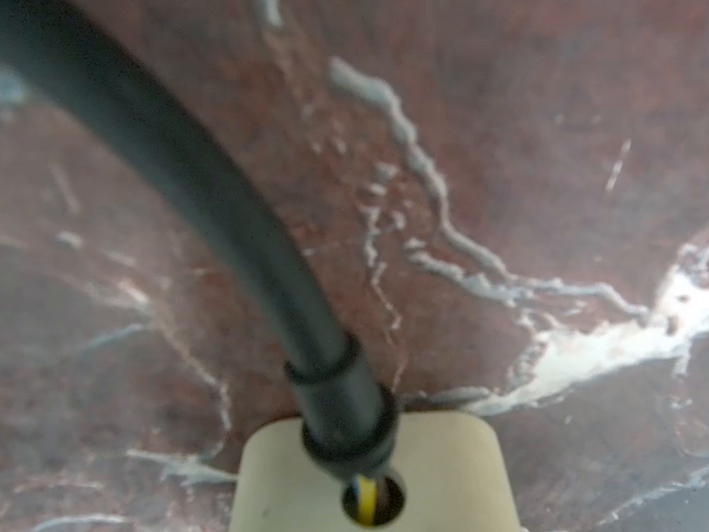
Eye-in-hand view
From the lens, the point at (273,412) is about 0.075 metres away.
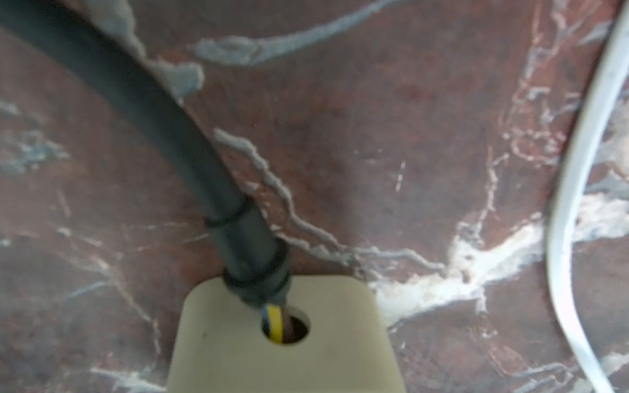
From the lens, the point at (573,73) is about 0.078 metres away.
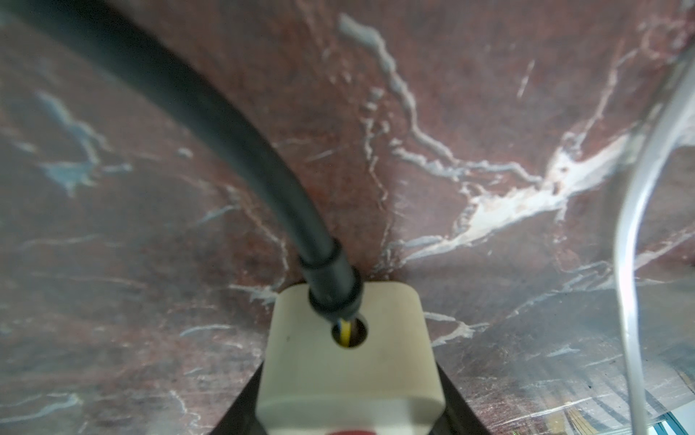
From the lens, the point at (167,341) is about 0.083 metres away.
